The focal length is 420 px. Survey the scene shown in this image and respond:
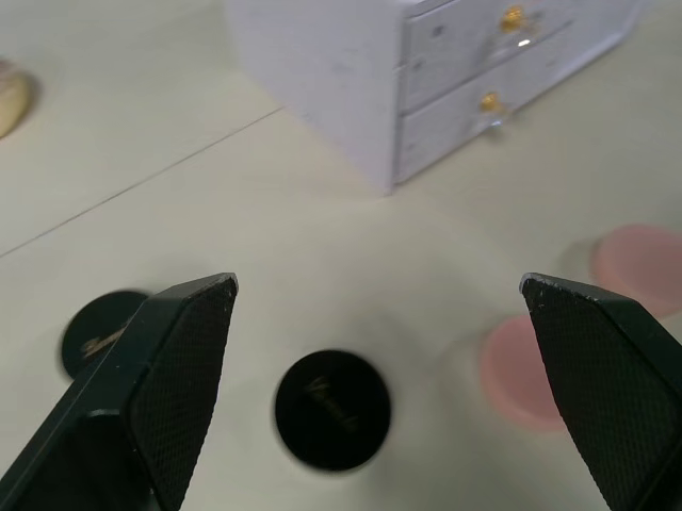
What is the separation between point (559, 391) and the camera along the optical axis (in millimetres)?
85

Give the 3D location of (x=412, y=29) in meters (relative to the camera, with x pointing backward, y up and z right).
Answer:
(-0.186, 0.100, 0.032)

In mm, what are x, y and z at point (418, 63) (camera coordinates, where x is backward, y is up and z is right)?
(-200, 91, 37)

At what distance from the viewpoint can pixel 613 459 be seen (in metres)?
0.068

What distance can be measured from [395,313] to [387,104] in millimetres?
111

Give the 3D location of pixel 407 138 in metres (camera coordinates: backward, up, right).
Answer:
(-0.239, 0.065, 0.038)

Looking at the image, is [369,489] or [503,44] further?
[503,44]

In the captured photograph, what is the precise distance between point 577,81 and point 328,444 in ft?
1.135

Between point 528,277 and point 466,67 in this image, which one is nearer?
point 528,277

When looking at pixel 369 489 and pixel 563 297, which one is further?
pixel 369 489

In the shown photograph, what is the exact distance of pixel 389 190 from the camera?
0.273 meters

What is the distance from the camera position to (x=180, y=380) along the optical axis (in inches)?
2.67

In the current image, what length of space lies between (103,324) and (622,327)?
0.225 m

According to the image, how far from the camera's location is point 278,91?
32.3cm

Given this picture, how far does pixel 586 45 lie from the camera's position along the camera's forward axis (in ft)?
1.040

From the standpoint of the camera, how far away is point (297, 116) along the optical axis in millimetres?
322

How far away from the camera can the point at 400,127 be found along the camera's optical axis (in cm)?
22.7

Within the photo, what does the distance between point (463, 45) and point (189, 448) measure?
217mm

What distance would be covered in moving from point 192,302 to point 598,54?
40.2 cm

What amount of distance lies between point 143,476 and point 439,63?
8.35 inches

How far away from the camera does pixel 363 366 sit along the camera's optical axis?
0.195 metres

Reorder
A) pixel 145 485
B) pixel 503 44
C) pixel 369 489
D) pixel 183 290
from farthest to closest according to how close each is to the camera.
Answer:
1. pixel 503 44
2. pixel 369 489
3. pixel 183 290
4. pixel 145 485

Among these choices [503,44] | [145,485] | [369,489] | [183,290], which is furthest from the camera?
[503,44]
